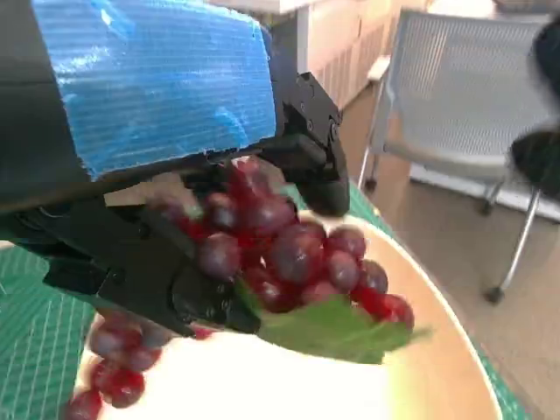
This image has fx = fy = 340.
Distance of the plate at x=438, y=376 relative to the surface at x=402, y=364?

Roughly 1.1 in

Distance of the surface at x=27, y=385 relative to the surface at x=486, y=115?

Roughly 41.0 in

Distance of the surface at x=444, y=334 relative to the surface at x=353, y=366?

Roughly 2.7 in

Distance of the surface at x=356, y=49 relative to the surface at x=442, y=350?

Roughly 84.5 in

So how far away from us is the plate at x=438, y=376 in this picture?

Roughly 9.0 in

